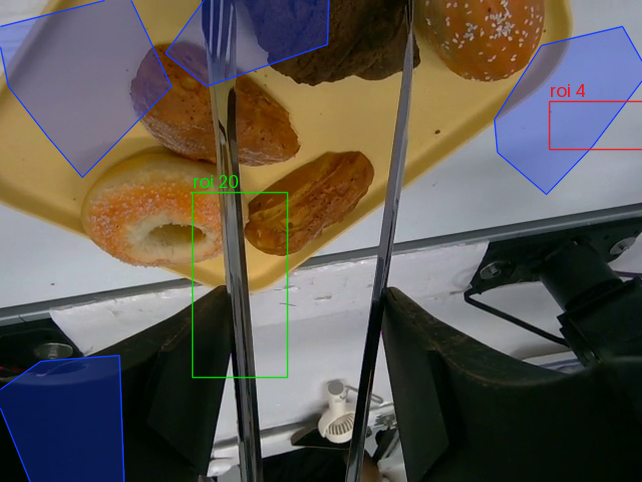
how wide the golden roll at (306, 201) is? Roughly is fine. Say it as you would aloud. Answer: five centimetres
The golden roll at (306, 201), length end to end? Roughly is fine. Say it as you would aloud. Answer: ten centimetres
